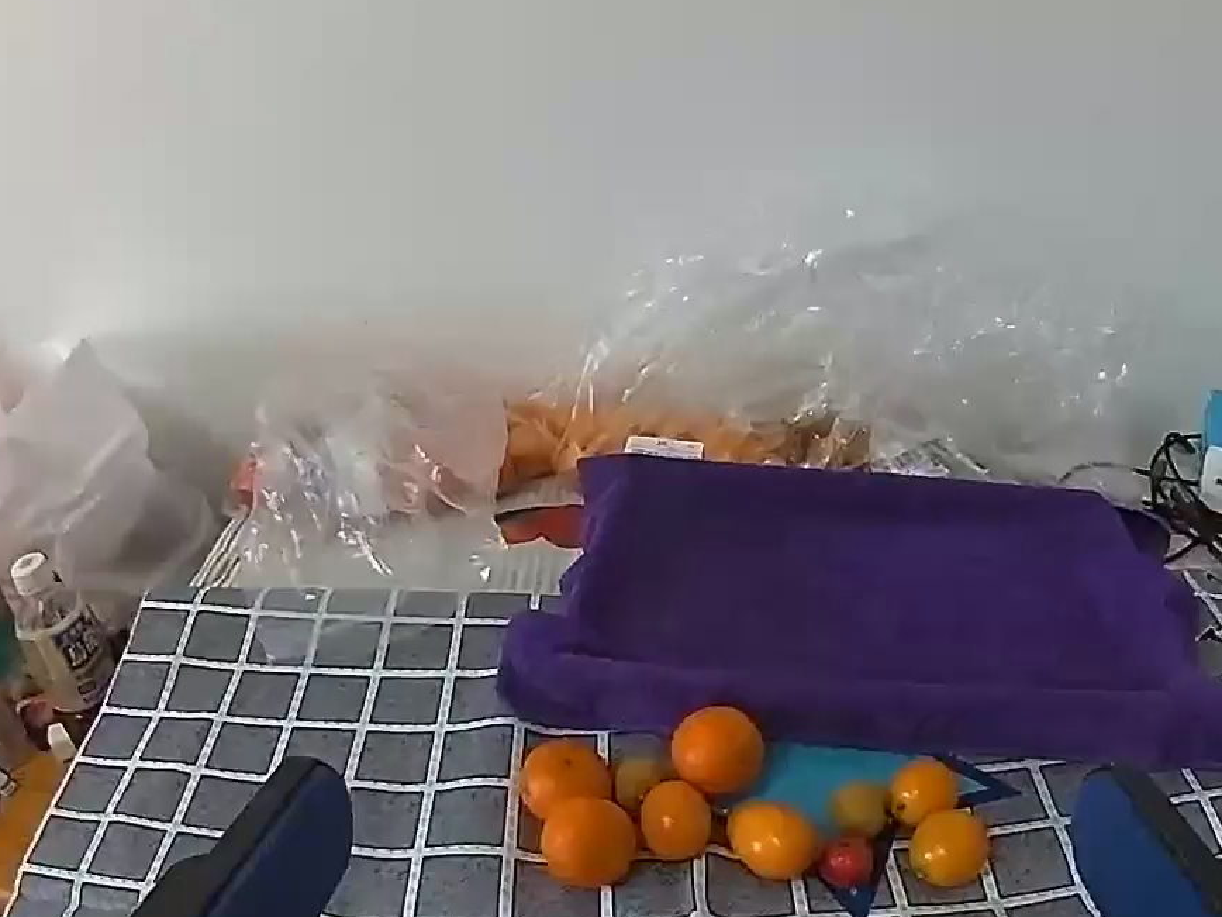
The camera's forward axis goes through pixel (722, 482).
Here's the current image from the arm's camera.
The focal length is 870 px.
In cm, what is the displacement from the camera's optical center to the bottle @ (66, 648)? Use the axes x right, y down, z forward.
(-44.9, 9.0, 47.4)

